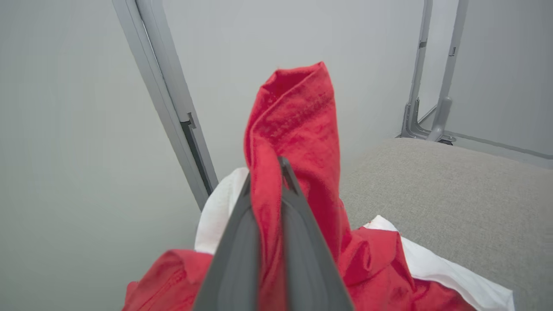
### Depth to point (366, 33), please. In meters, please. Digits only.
0.656

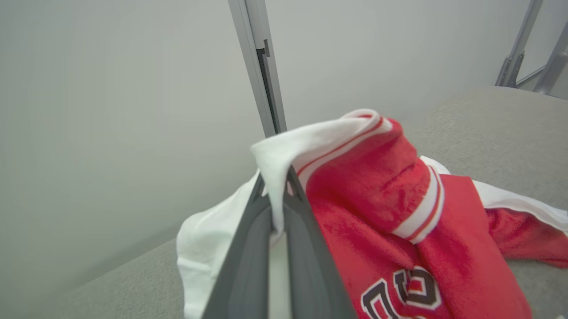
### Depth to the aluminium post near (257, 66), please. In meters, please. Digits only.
0.459

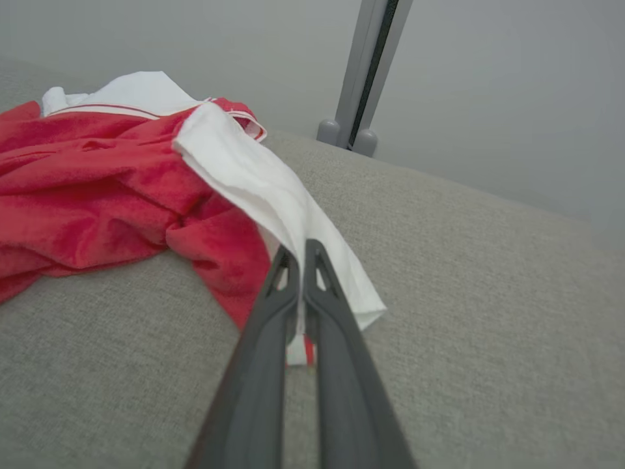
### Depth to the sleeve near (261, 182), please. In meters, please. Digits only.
0.125

